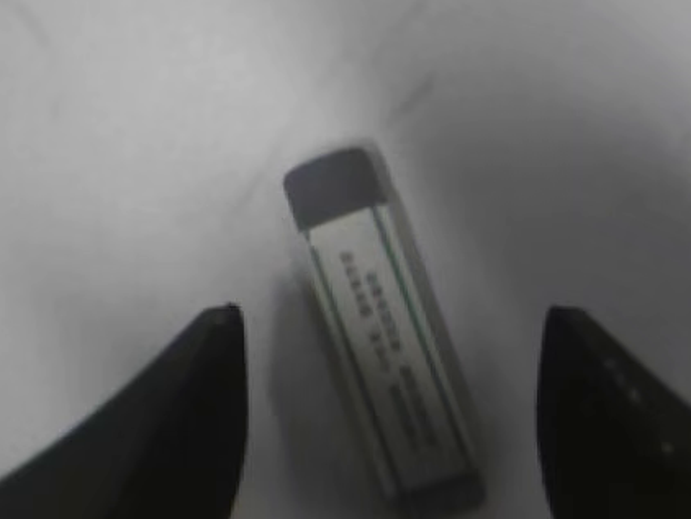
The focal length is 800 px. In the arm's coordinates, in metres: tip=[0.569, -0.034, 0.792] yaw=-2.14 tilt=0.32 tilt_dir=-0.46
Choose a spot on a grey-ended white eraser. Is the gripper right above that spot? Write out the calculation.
Grey-ended white eraser: at (383, 352)
Spot straight below the gripper: (392, 365)
Offset right in the picture ≈ -0.001 m
Offset up in the picture ≈ 0.002 m
Picture right, in the arm's axes = (cos(yaw), sin(yaw)) = (cos(-2.14), sin(-2.14)) = (-0.539, -0.842)
Picture up, in the arm's axes = (-sin(yaw), cos(yaw)) = (0.842, -0.539)
Move = offset right * picture right + offset up * picture up = -0.001 * (-0.539, -0.842) + 0.002 * (0.842, -0.539) = (0.002, 0.000) m
Goal = tip + move = (0.569, -0.034) + (0.002, 0.000) = (0.571, -0.034) m
Distance to move = sqrt(0.002^2 + 0.000^2) = 0.002 m
Lined up (within 0.02 m)? 0.002 < 0.02, so yes
